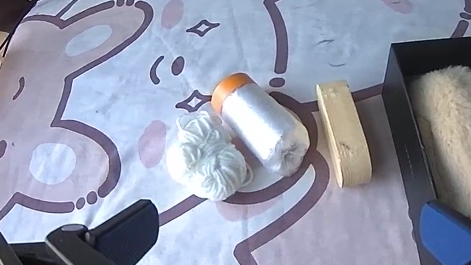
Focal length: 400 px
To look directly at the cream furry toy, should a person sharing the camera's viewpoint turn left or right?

right

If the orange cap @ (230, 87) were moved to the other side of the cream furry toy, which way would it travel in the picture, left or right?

right

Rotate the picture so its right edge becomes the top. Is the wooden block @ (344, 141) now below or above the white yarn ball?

above

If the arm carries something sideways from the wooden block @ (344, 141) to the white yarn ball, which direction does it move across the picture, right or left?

left

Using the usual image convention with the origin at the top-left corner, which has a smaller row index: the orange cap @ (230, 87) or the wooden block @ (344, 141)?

the orange cap

